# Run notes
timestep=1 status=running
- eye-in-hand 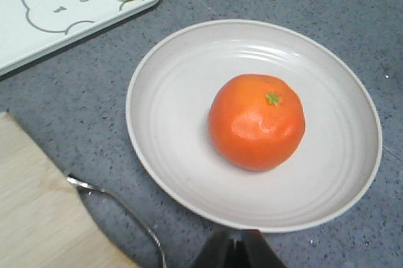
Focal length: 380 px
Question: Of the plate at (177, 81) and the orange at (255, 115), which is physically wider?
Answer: the plate

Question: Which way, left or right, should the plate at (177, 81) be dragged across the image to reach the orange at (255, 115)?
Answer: right

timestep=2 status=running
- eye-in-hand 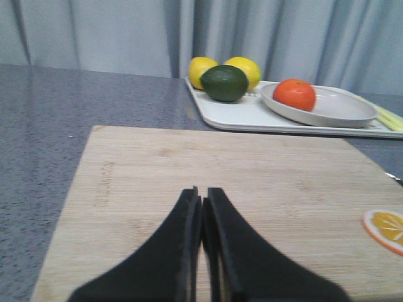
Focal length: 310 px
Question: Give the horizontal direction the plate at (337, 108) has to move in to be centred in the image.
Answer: left

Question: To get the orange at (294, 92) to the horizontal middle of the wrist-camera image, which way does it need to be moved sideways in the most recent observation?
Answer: left

